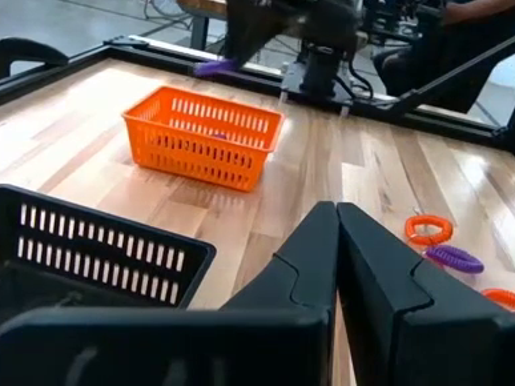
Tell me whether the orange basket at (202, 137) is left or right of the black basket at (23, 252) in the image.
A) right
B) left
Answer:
A) right
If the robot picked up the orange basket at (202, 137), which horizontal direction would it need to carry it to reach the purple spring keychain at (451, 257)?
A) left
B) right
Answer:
B) right
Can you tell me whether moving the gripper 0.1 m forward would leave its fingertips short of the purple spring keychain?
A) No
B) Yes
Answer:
B) Yes
